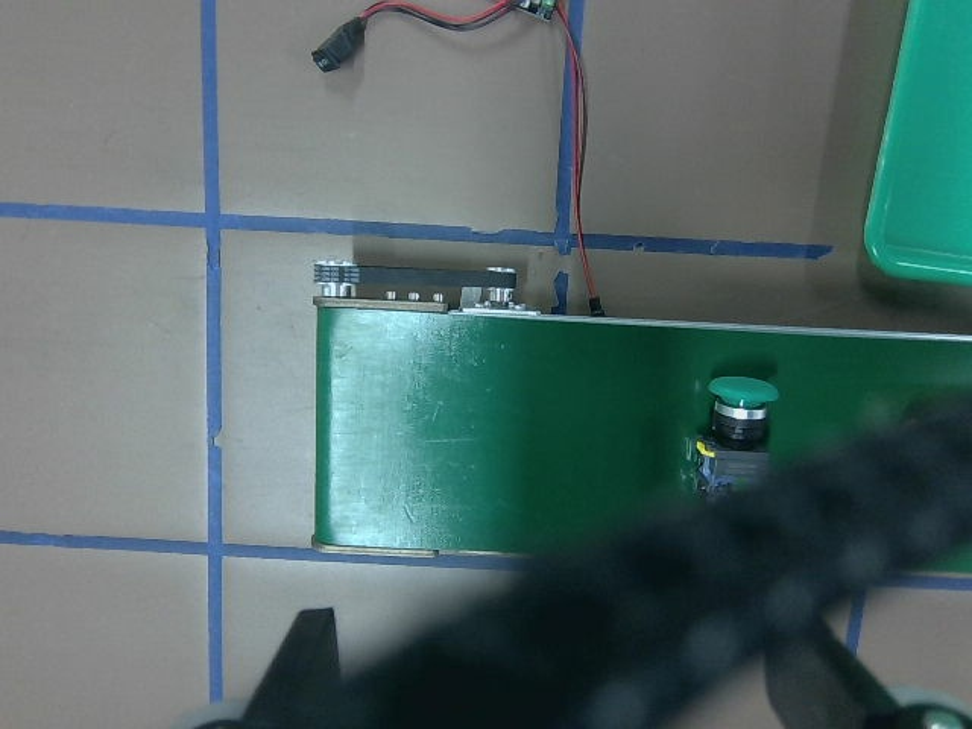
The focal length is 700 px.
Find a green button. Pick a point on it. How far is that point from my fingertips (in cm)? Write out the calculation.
Where the fingertips would meet: at (544, 620), depth: about 16.0 cm
Green button: at (737, 391), depth: about 40.7 cm
Ahead = object depth - fingertip depth = 40.7 - 16.0 = 24.7 cm
Right of the fingertips: about 13.0 cm
Down from the fingertips: about -4.4 cm
Total distance = sqrt(ahead^2 + right^2 + down^2) = sqrt(24.7^2 + 13.0^2 + (-4.4)^2) = 28.3 cm
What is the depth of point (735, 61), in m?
0.463
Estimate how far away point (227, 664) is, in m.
0.535
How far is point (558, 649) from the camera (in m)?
0.144
